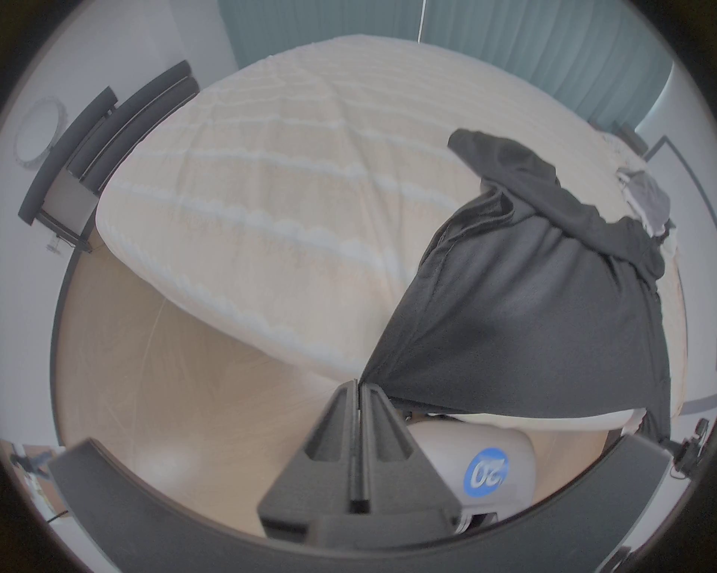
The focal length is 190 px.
direct distance the surface at (x=244, y=281)–the surface at (x=206, y=140) - 23.9 cm
farther from viewpoint the surface at (x=206, y=140) vs the surface at (x=432, y=377) - The surface at (x=206, y=140)
d(the surface at (x=358, y=187), the surface at (x=338, y=313)) - 10.5 cm
range to the surface at (x=358, y=187) - 15.1 cm
closest to lens, the surface at (x=244, y=281) or the surface at (x=234, y=411) - The surface at (x=244, y=281)
3D dist the surface at (x=432, y=377) to the surface at (x=234, y=411) - 66.1 cm
depth of the surface at (x=211, y=252) - 13.6 cm
